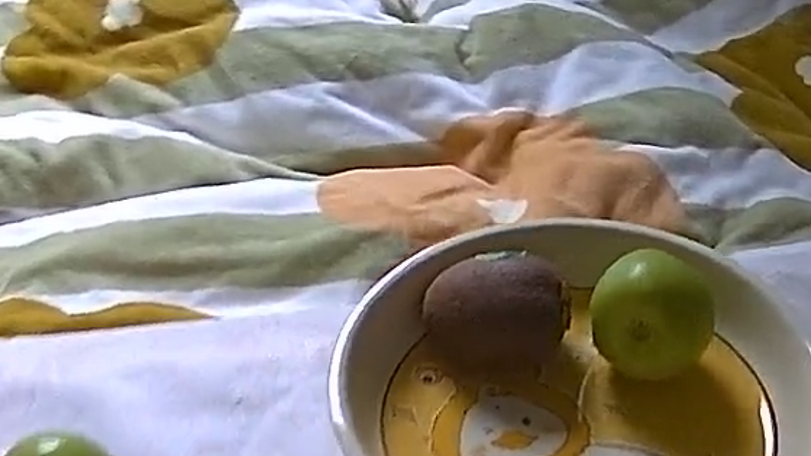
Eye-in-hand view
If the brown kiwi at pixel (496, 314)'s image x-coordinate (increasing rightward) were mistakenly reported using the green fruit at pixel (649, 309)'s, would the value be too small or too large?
too large
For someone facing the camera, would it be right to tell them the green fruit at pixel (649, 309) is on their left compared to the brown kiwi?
yes
